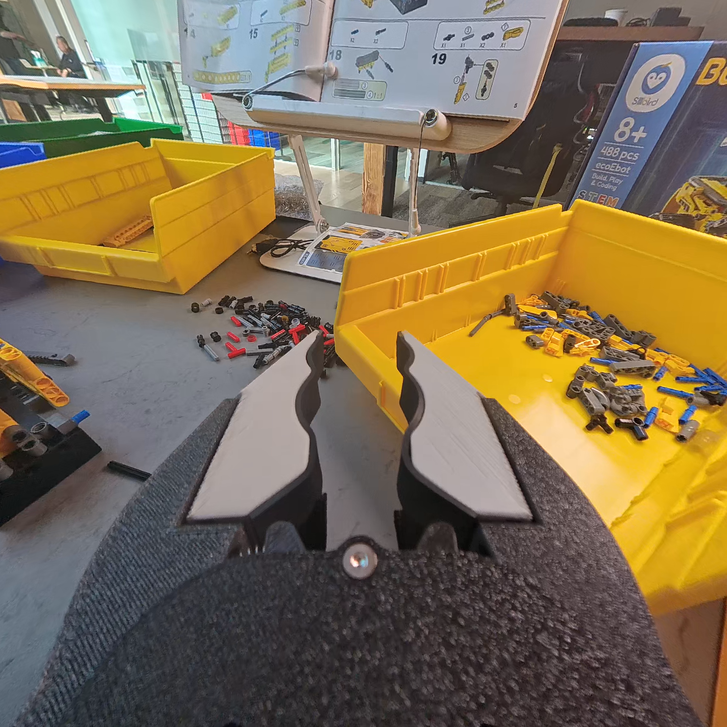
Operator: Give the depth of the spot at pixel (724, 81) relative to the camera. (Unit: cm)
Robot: 28 centimeters
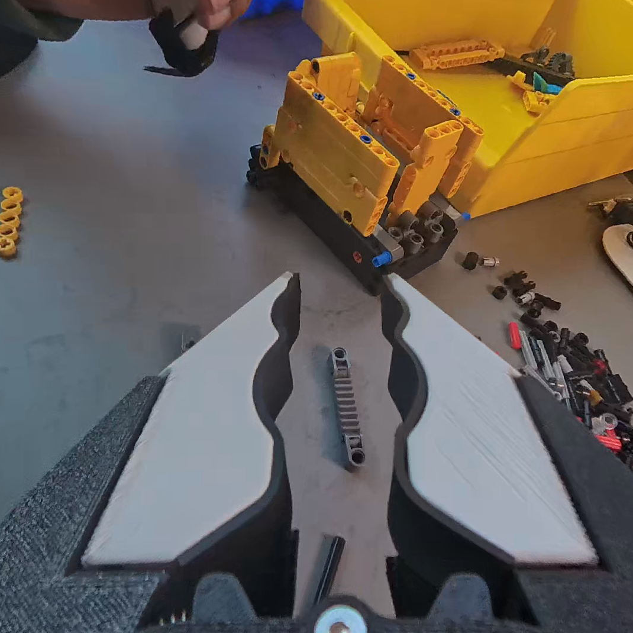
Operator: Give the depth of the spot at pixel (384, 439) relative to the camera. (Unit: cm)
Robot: 20 centimeters
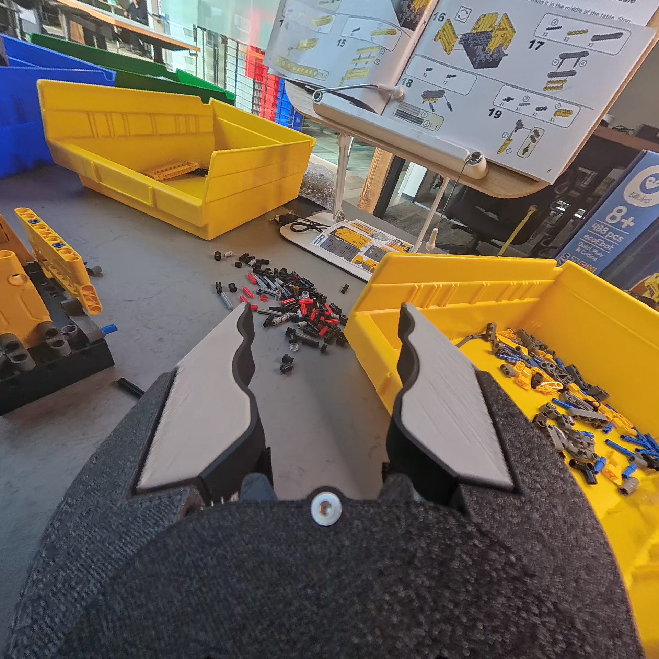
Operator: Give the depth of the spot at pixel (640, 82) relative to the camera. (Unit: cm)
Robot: 240 centimeters
